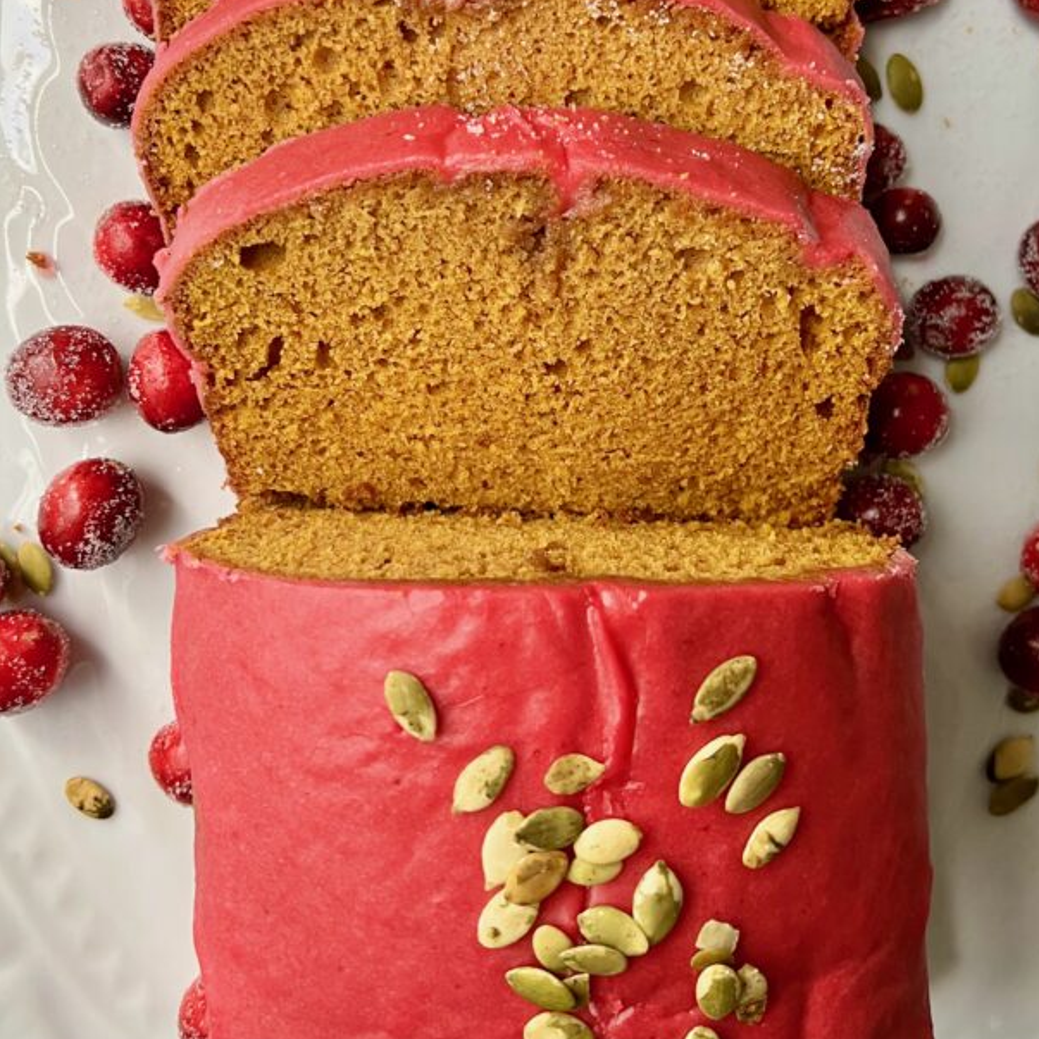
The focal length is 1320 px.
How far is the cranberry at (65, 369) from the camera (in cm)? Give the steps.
Edge pixels: (5, 375), (125, 375)
Real span ≈ 2.3 cm
Span in the image = 125 - 5 = 120 px
Distance = focal length · real span / span in the image = 1320 · 2.3 / 120 = 25.3 cm
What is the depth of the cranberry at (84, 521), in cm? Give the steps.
Edge pixels: (90, 458), (90, 569)
Real span ≈ 2.0 cm
Span in the image = 569 - 458 = 111 px
Distance = focal length · real span / span in the image = 1320 · 2.0 / 111 = 23.8 cm
